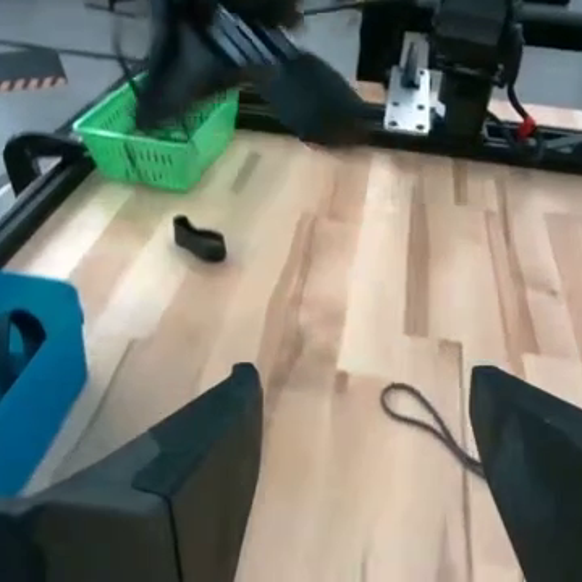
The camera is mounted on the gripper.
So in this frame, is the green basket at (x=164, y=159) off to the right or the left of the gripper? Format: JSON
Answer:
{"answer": "left"}
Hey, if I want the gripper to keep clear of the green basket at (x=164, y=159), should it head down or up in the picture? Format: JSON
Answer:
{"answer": "down"}
